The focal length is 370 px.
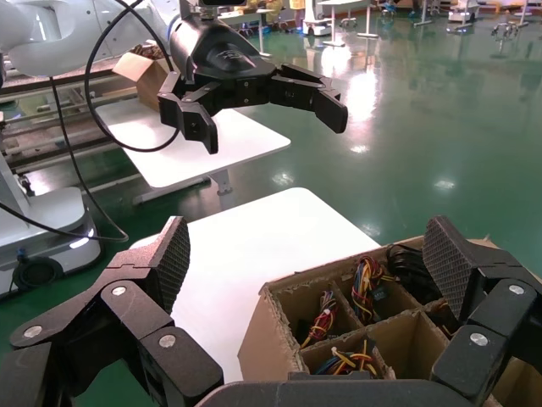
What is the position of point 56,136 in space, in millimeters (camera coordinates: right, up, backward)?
(-1349, 418, -2350)

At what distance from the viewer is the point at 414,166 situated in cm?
256.8

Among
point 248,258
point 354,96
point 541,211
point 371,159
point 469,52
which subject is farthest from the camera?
point 469,52

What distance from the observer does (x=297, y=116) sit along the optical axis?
3531 millimetres

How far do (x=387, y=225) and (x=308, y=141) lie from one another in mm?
1235

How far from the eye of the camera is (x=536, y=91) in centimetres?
368.9

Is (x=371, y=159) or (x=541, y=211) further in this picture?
(x=371, y=159)

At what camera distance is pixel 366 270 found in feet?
1.524

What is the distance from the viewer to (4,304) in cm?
192.8

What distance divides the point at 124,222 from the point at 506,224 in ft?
7.545

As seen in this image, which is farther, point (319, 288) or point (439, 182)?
point (439, 182)

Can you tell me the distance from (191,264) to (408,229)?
1423 millimetres

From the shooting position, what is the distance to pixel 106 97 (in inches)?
94.87

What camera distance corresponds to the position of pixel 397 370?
19.35 inches

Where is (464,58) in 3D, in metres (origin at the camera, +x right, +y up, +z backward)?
(2.593, 1.948, -4.862)

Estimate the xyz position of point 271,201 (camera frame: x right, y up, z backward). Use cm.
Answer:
(0.2, 0.6, -115.6)

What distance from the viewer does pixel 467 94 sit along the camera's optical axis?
12.219ft

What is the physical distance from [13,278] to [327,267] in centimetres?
198.9

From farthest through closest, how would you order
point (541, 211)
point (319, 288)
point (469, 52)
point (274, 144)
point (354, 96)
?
1. point (469, 52)
2. point (354, 96)
3. point (541, 211)
4. point (274, 144)
5. point (319, 288)

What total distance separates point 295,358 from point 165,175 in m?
1.053

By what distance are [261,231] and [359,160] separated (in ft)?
6.076

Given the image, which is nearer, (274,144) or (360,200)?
(274,144)

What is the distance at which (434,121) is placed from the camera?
3209mm
